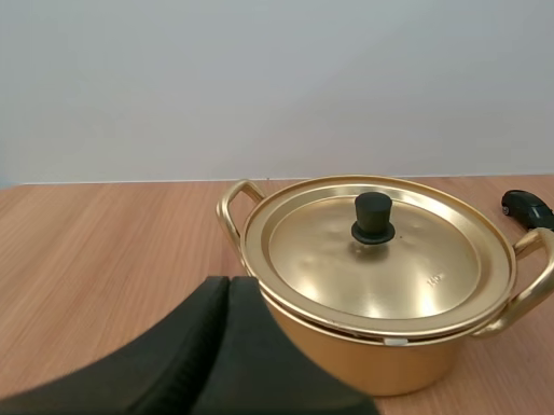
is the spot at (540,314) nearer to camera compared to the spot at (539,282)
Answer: No
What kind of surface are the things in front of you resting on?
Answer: A wood-grain tabletop
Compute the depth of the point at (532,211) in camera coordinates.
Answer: 0.394 meters
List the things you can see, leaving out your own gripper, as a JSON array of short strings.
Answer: ["gold-coloured pot with lid", "black object at the right edge", "wood-grain table", "plain pale wall"]
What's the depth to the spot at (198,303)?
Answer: 0.101 meters
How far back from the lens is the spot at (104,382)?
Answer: 0.063 meters
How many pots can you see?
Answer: There is one pot in view.
